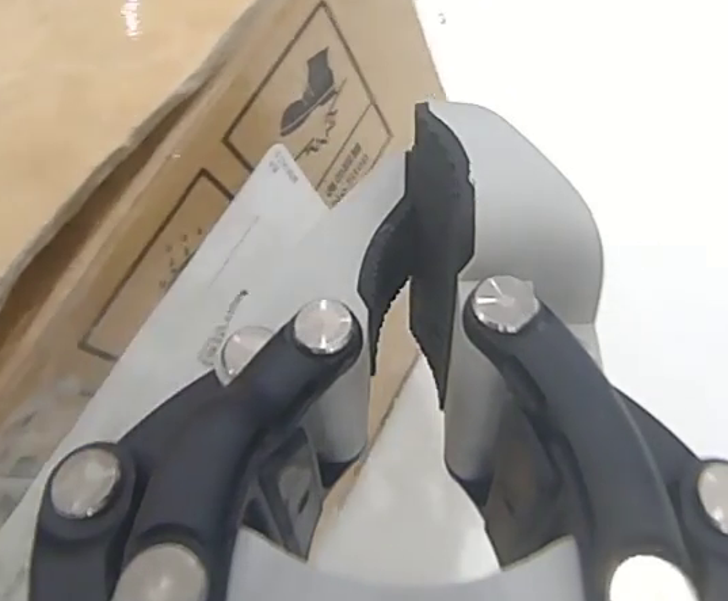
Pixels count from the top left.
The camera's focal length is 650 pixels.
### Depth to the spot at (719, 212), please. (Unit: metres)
0.225

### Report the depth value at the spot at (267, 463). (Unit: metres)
0.083

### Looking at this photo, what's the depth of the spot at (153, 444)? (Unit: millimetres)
85

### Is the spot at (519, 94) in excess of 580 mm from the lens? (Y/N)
N

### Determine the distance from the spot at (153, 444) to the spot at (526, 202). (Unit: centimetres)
6.0

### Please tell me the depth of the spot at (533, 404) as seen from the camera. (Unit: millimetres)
82

